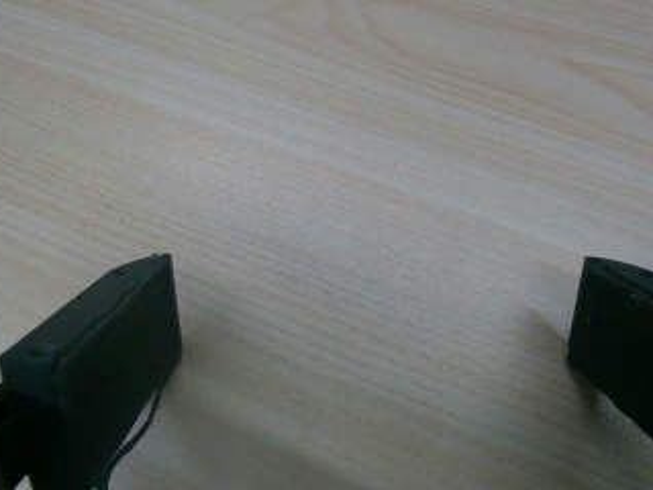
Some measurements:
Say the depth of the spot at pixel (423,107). 13.4 centimetres.
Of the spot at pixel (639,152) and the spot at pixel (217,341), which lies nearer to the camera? The spot at pixel (217,341).
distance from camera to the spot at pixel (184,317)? 10.4 centimetres.
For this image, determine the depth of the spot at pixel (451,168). 12.3 centimetres.
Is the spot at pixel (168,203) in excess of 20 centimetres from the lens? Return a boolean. False
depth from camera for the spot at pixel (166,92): 13.8 centimetres.
